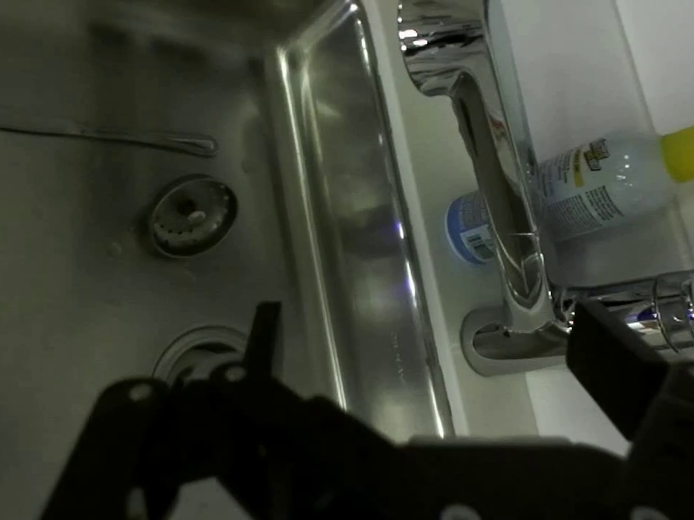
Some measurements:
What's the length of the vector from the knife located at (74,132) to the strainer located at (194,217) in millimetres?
127

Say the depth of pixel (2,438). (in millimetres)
375

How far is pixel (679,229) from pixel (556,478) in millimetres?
392

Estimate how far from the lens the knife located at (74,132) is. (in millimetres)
464

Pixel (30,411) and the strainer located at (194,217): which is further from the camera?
strainer located at (194,217)

